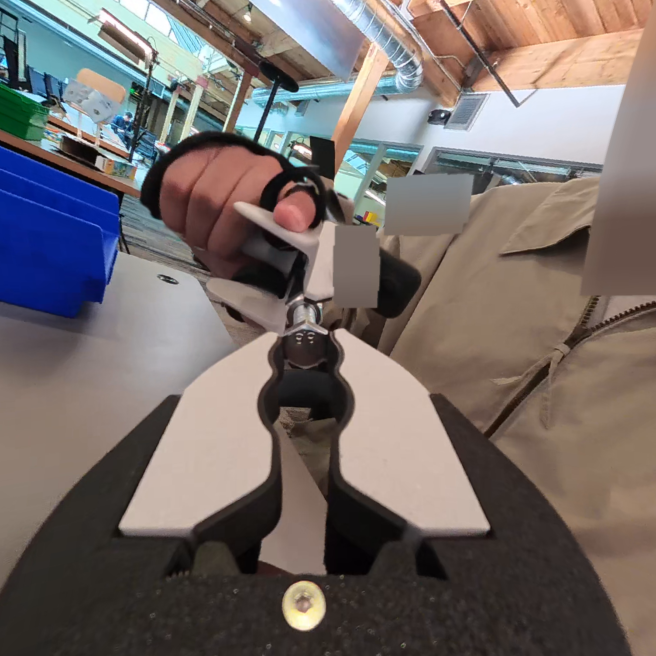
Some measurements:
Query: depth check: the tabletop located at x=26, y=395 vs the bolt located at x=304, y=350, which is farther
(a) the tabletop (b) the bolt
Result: a
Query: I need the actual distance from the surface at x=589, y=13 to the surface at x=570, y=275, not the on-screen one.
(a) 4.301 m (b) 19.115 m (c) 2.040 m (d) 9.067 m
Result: a
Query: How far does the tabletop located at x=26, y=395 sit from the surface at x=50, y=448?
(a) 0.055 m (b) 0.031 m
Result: a
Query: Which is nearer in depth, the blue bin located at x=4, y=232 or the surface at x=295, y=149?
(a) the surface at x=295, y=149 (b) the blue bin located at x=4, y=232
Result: b
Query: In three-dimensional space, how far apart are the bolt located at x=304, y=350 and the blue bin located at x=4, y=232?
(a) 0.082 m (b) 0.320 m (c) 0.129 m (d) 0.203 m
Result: b
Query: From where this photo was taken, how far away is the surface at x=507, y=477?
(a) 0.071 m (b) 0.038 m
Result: a
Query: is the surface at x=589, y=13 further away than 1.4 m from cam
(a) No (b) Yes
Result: b
